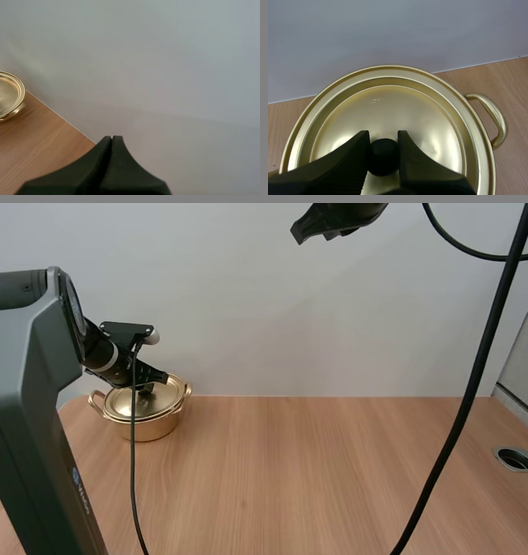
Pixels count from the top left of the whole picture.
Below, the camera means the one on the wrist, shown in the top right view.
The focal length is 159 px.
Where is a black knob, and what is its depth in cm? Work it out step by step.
Location: (383, 158)
Edges: (383, 138), (383, 175)
Span in the image = 175 - 138 = 37 px
True span ≈ 2.6 cm
Depth = focal length * true span / span in the image = 159 * 2.6 / 37 = 11.2 cm
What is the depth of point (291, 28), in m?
0.13
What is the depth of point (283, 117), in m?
0.23
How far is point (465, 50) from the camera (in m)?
0.22
